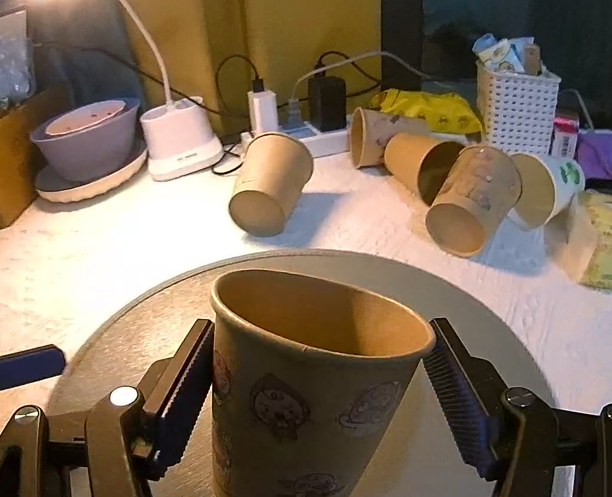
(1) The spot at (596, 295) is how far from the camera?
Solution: 22.3 cm
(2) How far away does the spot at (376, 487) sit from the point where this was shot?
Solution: 15.0 cm
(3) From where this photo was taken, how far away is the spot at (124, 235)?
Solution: 34.7 cm
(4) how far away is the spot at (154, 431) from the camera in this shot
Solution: 7.3 cm
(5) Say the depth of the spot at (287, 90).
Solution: 46.2 cm
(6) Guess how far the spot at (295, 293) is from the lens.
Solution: 14.2 cm
